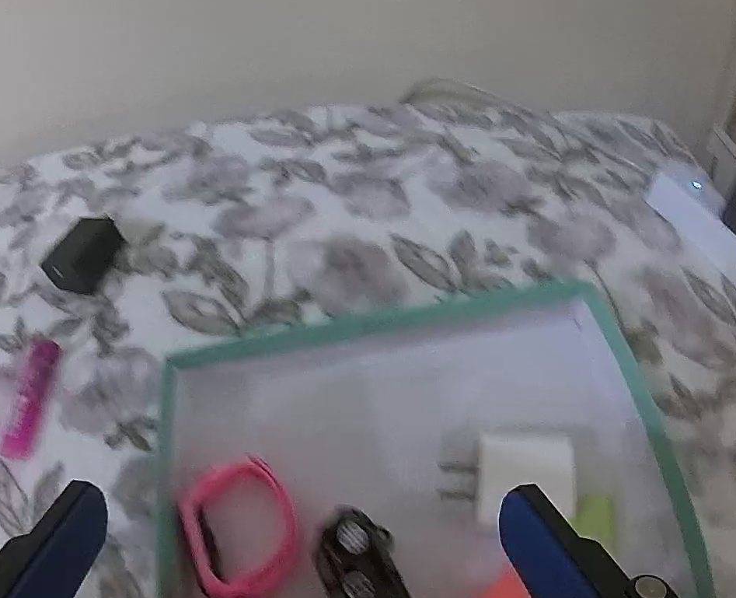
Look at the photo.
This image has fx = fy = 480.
The 3D distance between the spot at pixel 587,250 and the spot at pixel 509,311 comes to 102 mm.
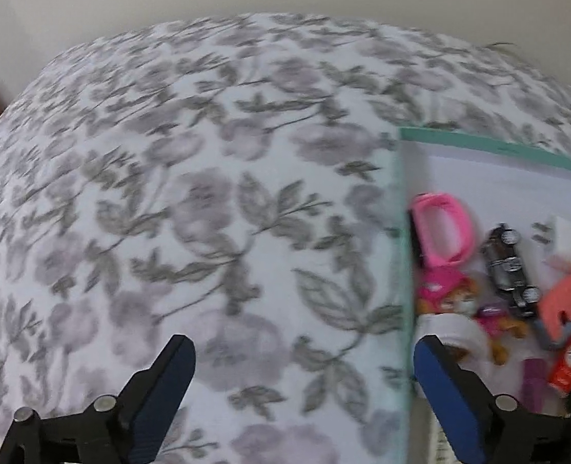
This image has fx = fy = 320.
The 3D distance between the spot at pixel 444,175 and the spot at pixel 177,28 comes to 537 mm.
